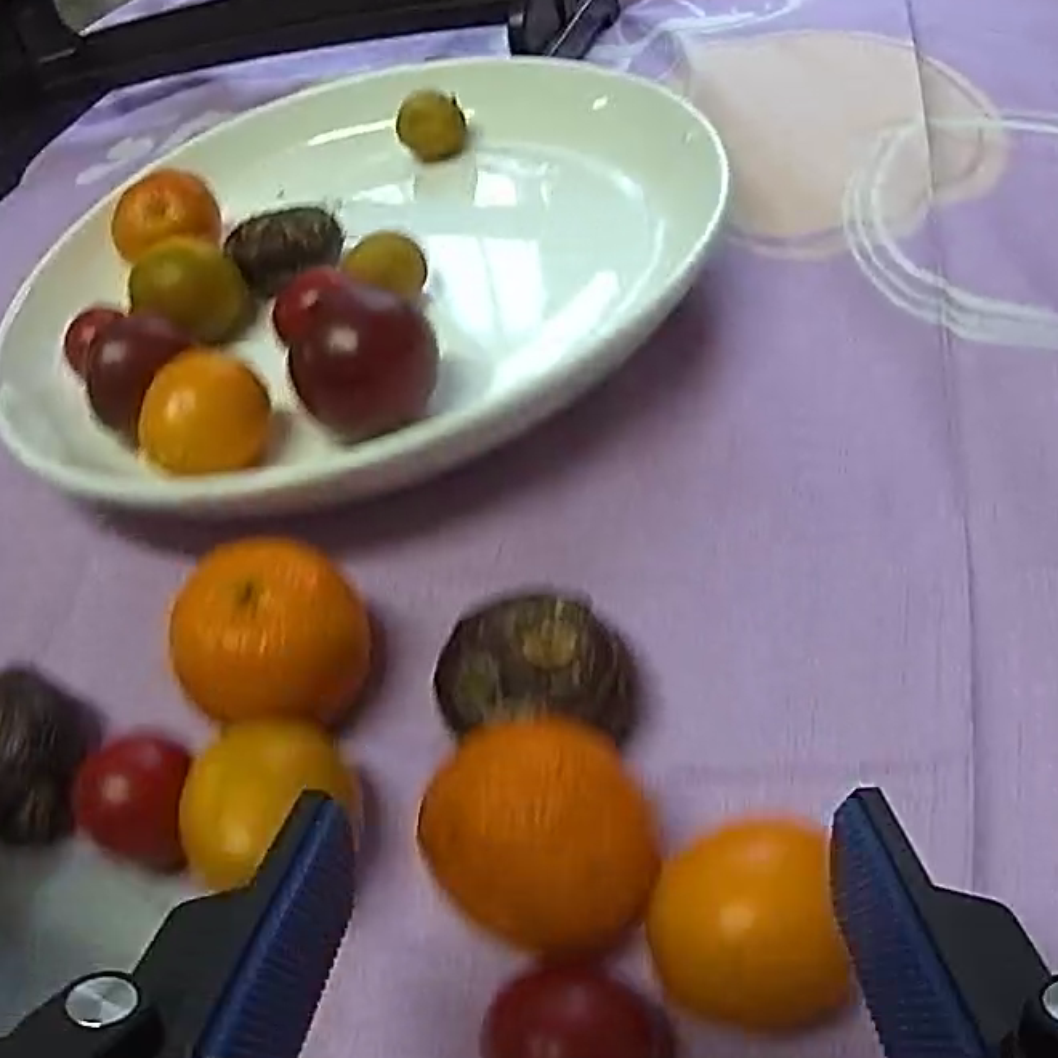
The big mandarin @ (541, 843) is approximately 4.2 centimetres in width.
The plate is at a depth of 32.4 centimetres.
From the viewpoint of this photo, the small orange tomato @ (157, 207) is 32.8 centimetres away.
